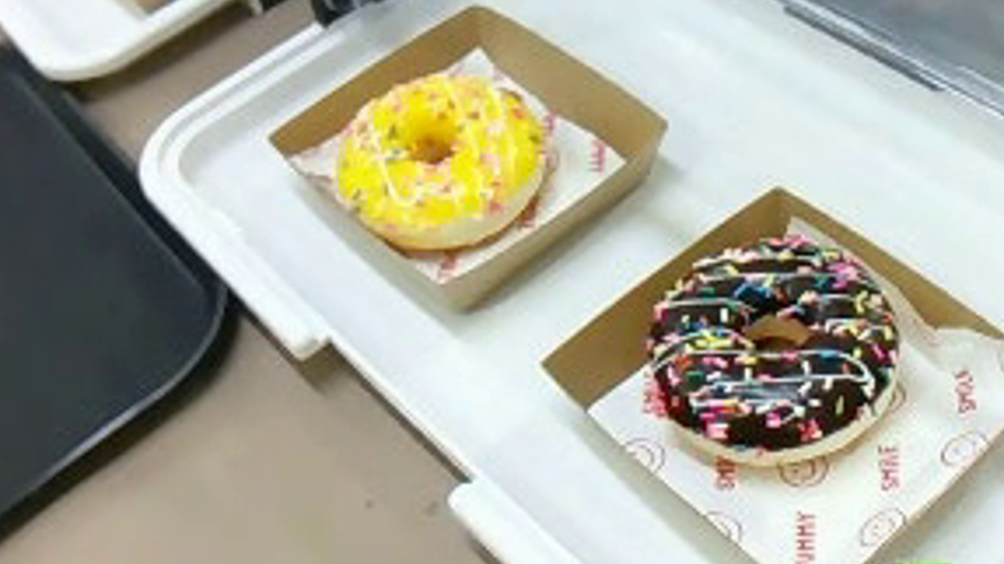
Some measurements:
Set the gripper width for the yellow donut: how wide is it? Reply in plain English.
=> Maybe 3.6 inches.
